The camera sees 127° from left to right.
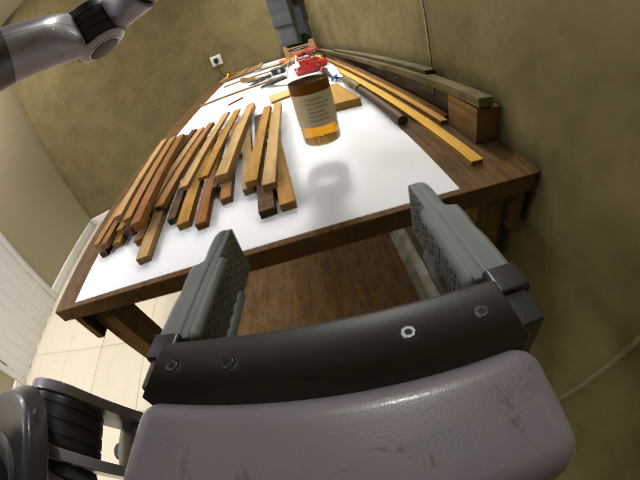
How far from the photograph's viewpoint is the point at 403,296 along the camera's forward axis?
2.912ft

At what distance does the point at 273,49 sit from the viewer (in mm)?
1839

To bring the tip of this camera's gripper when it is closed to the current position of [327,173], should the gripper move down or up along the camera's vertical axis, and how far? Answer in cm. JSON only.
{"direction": "up", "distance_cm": 9.5}

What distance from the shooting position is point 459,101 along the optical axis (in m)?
0.40

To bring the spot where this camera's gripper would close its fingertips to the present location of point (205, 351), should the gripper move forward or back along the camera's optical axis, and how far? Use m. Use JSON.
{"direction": "back", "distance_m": 0.085}

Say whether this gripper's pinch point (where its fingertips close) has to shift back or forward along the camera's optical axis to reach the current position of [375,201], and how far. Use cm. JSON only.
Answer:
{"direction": "forward", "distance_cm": 20.3}

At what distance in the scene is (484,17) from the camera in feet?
0.96

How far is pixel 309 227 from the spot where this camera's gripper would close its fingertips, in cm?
19.8

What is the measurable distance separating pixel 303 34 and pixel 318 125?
0.446 feet

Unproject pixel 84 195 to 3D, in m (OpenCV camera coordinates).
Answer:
(-2.454, -0.464, 2.279)

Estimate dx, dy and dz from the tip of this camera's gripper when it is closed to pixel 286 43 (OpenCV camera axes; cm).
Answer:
(-4.6, -25.3, 16.4)

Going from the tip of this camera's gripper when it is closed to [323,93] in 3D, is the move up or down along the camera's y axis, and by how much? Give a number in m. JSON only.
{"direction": "up", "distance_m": 0.199}

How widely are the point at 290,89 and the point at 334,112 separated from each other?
7.4 centimetres

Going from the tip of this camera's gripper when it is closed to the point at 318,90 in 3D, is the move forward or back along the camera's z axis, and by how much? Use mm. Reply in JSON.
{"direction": "forward", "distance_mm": 209}

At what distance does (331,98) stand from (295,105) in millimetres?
53

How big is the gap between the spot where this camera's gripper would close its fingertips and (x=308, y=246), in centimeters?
19.5

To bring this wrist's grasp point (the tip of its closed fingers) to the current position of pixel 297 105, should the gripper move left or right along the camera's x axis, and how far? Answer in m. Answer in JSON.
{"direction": "left", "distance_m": 0.034}

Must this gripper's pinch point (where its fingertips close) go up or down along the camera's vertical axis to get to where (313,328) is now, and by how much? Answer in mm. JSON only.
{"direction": "down", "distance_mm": 27}

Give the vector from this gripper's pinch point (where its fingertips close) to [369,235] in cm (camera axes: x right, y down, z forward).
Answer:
(5.9, 0.1, 19.7)

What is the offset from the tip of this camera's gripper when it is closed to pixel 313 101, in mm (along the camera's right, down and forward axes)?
(-11, -187, 217)
